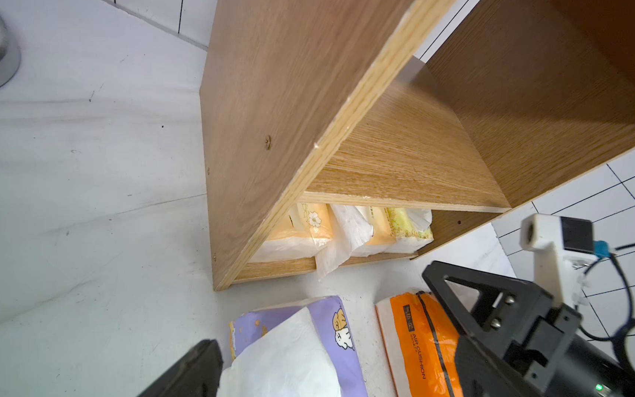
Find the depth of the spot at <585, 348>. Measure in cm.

16.7 centimetres.

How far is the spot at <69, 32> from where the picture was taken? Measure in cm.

30.3 centimetres.

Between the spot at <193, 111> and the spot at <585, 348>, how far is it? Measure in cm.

44.5 centimetres.

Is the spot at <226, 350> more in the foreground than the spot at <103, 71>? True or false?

True.

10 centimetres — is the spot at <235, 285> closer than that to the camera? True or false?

False.

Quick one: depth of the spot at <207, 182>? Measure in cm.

28.8 centimetres.

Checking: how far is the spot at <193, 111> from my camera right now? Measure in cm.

33.8 centimetres.

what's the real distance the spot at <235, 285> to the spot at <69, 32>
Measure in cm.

33.0 centimetres.

